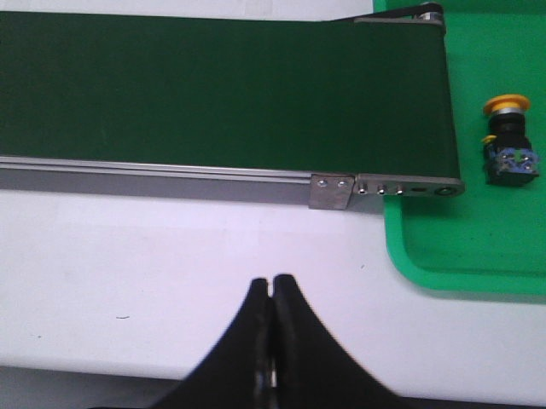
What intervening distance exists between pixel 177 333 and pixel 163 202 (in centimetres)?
11.5

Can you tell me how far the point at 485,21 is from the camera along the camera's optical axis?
17.63 inches

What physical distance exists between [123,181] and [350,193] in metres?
0.196

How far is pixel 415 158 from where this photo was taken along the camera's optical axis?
31.5 centimetres

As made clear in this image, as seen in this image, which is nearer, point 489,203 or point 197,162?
point 197,162

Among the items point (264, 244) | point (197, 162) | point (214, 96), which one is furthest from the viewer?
point (264, 244)

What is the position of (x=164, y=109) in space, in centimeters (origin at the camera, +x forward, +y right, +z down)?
(33.7, -8.5, -6.8)

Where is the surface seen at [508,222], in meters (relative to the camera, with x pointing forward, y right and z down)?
(0.364, 0.205, 0.024)

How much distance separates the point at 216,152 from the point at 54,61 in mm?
165

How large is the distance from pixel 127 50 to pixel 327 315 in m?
0.277

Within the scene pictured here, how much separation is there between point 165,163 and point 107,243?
0.102 metres

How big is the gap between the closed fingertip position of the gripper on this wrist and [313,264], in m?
0.243

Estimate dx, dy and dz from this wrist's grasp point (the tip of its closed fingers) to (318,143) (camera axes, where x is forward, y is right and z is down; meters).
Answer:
(0.206, 0.034, -0.071)

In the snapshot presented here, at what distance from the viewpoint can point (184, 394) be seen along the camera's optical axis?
63mm

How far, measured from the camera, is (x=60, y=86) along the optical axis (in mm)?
347

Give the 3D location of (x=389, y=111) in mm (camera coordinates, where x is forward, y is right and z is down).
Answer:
(332, 94, -66)

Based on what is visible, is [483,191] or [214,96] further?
[483,191]

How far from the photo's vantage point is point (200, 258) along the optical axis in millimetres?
359

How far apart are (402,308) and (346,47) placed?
0.221 meters

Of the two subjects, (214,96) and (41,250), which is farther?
(41,250)

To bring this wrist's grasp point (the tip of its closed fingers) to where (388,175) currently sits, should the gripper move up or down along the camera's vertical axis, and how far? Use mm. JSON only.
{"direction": "up", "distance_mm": 46}

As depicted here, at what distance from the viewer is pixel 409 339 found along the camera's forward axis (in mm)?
329

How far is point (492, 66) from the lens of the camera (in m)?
0.427

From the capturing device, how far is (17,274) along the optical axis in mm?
356

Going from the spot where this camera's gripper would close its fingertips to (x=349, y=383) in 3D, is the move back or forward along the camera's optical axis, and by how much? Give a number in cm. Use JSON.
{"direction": "back", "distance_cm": 5.0}

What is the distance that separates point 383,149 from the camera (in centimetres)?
31.9

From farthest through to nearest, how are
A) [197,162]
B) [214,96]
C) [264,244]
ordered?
[264,244] → [214,96] → [197,162]
